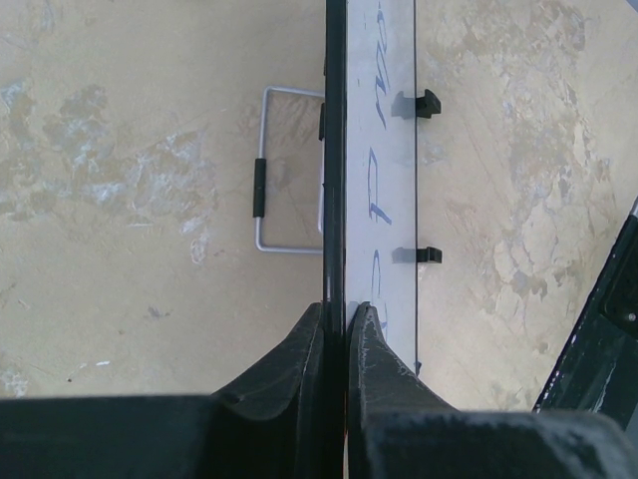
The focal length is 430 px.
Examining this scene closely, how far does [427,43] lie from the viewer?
44.6 centimetres

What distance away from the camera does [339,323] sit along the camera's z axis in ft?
0.374

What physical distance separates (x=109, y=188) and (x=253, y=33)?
0.190 metres

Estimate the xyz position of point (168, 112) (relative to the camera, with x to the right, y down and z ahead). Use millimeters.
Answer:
(-128, -110, 386)

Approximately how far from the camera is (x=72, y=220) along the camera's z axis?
1.194ft

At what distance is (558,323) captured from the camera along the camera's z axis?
17.68 inches

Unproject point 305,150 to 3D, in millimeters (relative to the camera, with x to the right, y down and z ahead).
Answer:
(-11, -84, 407)

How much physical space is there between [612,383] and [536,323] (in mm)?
118

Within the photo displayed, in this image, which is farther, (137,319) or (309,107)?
(309,107)

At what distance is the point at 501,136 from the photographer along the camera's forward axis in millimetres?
454

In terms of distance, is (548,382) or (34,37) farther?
(548,382)

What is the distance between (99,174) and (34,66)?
0.099 m

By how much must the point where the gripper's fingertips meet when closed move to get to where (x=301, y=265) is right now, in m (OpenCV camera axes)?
(-0.023, -0.001, 0.249)

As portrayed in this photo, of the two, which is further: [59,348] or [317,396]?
[59,348]

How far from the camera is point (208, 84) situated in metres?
0.395

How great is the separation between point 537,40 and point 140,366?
537mm

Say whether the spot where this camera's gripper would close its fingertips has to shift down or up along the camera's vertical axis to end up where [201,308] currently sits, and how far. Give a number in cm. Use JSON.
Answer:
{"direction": "down", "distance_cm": 3.3}

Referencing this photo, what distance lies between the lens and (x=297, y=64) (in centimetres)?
41.4

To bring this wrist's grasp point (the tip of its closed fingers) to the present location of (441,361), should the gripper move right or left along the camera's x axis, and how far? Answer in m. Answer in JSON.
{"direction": "right", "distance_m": 0.115}

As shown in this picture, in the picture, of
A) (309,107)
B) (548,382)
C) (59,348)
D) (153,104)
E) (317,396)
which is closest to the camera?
(317,396)

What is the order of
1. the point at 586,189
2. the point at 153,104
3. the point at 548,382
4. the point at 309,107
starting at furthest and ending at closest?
the point at 586,189
the point at 548,382
the point at 309,107
the point at 153,104

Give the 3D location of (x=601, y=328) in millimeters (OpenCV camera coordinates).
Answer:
(322, 102, 452)

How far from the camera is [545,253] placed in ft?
1.487

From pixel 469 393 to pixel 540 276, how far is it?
0.151 meters

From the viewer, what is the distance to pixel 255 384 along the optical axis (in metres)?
0.081

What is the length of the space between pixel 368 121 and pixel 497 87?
382mm

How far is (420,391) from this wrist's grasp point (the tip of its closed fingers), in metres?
0.072
